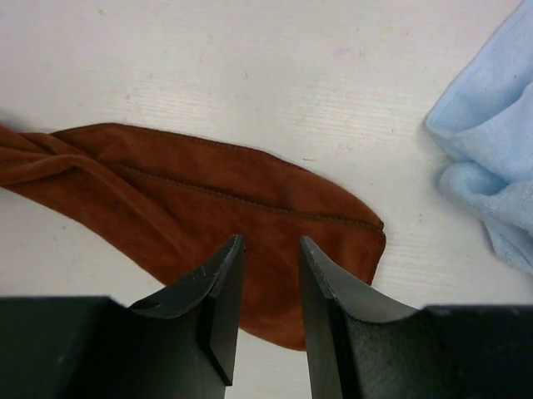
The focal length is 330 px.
(1) If the jaws kept going straight ahead, would they pass within 1.9 inches of the brown cloth located at (x=165, y=195)?
Solution: Nope.
(2) how far left-right is the light blue towel located at (x=476, y=129) relative to the hand
Use inches.
Solution: 4.9 inches to the right or so.
